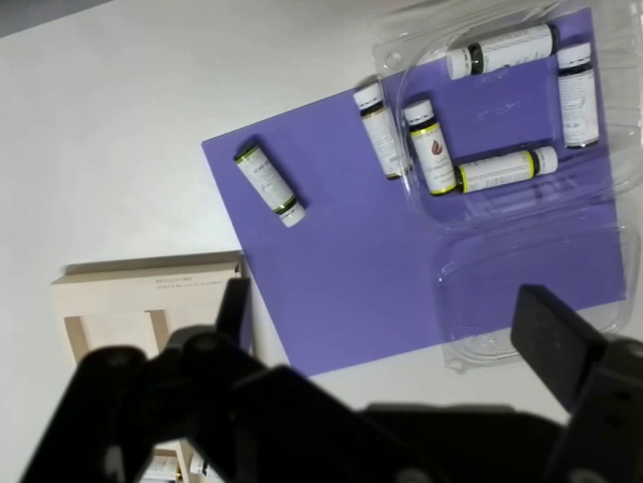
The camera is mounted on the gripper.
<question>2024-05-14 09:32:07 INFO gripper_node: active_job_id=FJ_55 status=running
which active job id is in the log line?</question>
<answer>It's FJ_55.</answer>
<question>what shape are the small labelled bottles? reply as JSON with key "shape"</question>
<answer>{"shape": "cylindrical"}</answer>
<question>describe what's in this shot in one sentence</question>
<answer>A dark gripper hangs over a white surface with a purple sheet, several small labelled bottles, clear plastic packaging and a cream compartment box.</answer>
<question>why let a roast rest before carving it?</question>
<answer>Resting lets the juices settle back into the meat so less runs out when you cut it.</answer>
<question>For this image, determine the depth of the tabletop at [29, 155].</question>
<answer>439 millimeters</answer>
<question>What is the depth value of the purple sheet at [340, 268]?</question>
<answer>477 millimeters</answer>
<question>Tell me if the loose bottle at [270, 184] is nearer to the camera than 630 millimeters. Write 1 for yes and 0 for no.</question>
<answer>1</answer>
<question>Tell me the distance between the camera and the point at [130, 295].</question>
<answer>459 millimeters</answer>
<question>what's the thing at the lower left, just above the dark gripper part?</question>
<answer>It's a cream-coloured box with open compartments.</answer>
